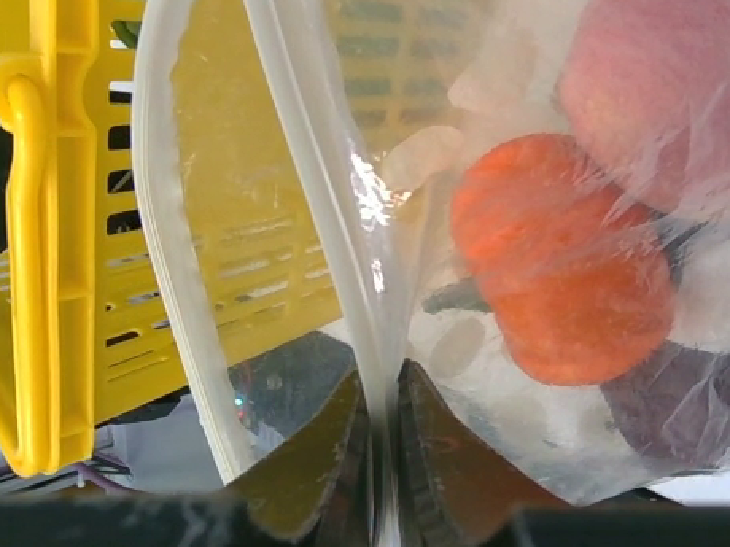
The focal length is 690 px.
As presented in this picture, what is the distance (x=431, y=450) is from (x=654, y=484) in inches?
10.28

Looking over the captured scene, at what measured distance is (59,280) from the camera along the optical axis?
26.5 cm

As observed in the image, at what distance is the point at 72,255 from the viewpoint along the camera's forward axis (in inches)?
10.41

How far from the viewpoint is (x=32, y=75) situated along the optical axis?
231 mm

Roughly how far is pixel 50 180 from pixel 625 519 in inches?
9.83

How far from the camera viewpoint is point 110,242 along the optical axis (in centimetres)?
27.8

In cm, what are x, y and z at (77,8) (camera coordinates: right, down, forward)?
(-9.4, -8.6, 22.8)

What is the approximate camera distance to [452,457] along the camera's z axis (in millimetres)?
91

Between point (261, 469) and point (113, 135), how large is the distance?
0.21 m

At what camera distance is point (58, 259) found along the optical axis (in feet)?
0.85

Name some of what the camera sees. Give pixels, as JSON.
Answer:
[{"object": "zipper strip", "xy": [304, 158]}]

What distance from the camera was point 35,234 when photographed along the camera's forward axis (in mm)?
251

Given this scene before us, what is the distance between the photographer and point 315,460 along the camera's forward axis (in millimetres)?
91

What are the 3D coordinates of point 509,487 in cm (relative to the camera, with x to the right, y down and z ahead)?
(1.7, 2.6, 8.1)
